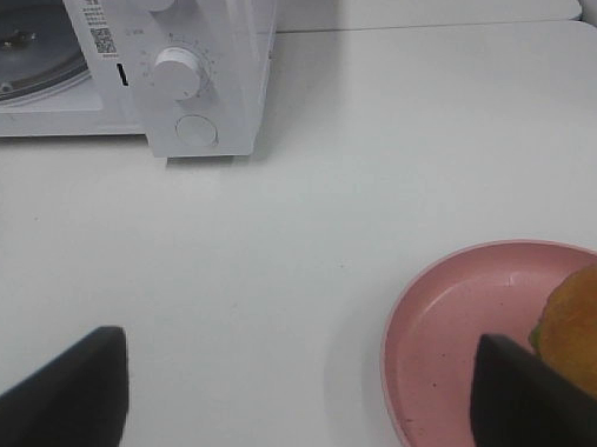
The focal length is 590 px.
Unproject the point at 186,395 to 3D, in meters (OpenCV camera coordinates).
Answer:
(-0.070, 0.108, 0.372)

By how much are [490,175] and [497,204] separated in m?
0.03

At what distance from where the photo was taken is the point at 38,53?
586mm

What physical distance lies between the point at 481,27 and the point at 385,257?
1.182 feet

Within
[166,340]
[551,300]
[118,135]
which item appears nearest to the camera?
[551,300]

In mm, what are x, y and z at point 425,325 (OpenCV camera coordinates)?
(83, 66, 383)

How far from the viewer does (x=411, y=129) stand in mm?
547

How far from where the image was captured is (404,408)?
343 mm

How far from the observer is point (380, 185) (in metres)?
0.50

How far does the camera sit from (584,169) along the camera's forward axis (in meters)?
0.49

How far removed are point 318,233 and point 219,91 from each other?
14.0 cm

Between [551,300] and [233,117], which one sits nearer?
[551,300]

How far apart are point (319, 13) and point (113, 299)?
455mm

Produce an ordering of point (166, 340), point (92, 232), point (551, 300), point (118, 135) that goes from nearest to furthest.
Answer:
1. point (551, 300)
2. point (166, 340)
3. point (92, 232)
4. point (118, 135)

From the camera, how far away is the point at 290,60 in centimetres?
64.9

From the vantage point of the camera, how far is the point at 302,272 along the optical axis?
0.44 m

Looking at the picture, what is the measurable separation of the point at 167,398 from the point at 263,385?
0.196ft

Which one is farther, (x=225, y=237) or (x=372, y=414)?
(x=225, y=237)

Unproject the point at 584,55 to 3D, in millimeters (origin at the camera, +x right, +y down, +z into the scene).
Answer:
(294, -173, 606)

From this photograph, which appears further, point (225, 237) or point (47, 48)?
point (47, 48)

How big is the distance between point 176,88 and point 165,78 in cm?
1.1

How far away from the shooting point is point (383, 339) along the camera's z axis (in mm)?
357

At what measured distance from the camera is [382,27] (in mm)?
681
